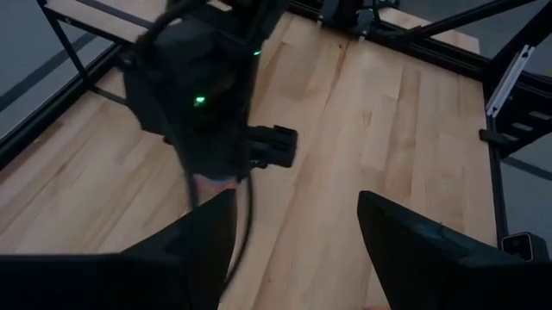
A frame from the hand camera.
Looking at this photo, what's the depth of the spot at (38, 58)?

156.5 centimeters

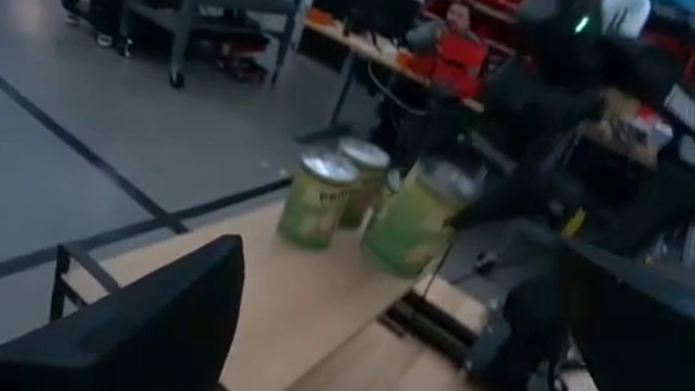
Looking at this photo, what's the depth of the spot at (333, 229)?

58.6 centimeters

